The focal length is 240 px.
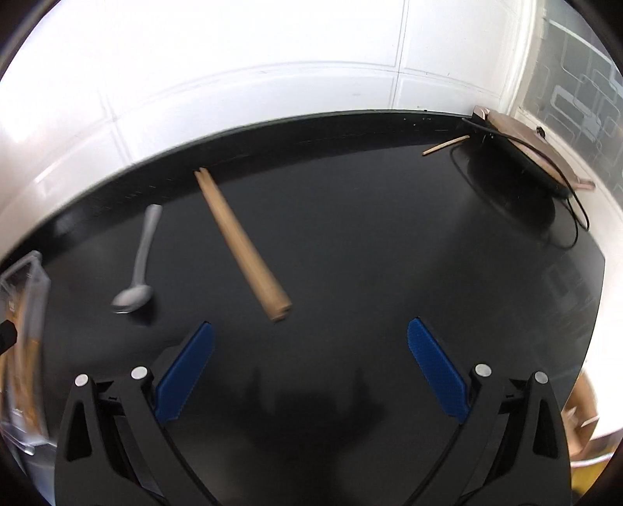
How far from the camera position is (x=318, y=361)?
155 millimetres

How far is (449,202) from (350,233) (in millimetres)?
152

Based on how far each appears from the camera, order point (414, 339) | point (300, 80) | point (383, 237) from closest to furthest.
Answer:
point (414, 339) < point (383, 237) < point (300, 80)

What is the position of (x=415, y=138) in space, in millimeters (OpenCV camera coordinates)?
(200, -221, 394)

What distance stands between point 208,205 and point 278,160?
0.369 ft

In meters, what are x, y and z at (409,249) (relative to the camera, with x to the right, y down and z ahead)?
(0.093, -0.004, 0.217)

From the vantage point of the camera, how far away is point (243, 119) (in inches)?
12.81

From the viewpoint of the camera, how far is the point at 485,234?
0.24 metres

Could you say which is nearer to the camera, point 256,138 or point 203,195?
point 203,195

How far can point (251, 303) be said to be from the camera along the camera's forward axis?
0.18 meters

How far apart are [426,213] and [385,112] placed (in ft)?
0.86

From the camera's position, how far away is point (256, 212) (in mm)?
243

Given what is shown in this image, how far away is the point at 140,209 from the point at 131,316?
0.15 meters

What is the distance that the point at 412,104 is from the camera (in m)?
0.42

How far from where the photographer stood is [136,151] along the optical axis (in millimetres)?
276

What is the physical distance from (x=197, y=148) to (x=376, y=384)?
0.36 meters

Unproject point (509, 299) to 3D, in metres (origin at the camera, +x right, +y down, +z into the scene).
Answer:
(0.204, 0.047, 0.182)

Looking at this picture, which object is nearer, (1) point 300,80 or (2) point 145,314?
(2) point 145,314

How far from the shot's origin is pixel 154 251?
21.3 centimetres

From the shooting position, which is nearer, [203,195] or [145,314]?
[145,314]

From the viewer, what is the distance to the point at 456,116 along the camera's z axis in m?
0.45

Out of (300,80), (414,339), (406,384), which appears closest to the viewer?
(414,339)

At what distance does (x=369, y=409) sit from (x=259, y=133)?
0.36 metres
